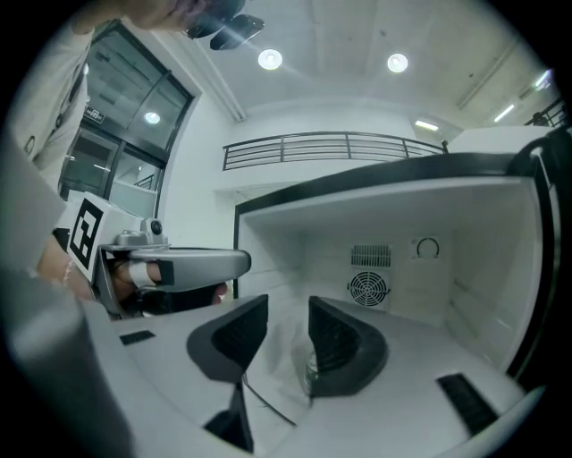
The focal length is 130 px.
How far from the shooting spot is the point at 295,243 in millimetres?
352

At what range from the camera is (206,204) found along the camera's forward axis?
2.81m

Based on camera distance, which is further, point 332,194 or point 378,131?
point 378,131

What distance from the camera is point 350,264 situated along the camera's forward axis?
30.2 cm

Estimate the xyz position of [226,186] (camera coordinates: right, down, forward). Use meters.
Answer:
(-1.476, -1.024, 2.937)

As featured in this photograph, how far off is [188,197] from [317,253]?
2.95m

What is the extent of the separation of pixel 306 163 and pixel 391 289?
288.3cm

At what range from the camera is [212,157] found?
283.9 centimetres

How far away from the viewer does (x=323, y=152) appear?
2803 mm

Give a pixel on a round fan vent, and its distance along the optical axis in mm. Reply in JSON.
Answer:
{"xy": [368, 288], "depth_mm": 260}

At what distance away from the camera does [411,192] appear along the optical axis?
0.277 feet

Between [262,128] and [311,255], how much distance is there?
4.11m

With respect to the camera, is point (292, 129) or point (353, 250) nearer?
point (353, 250)

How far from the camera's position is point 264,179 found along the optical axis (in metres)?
2.79

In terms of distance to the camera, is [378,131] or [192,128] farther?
[378,131]

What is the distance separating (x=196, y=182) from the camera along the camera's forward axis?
8.085 feet

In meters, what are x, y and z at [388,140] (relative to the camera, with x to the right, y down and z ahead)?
(2.526, -2.253, 2.565)

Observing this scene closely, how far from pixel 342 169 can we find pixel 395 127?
2.46 meters

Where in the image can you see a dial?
(427, 248)

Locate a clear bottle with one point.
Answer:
(312, 369)
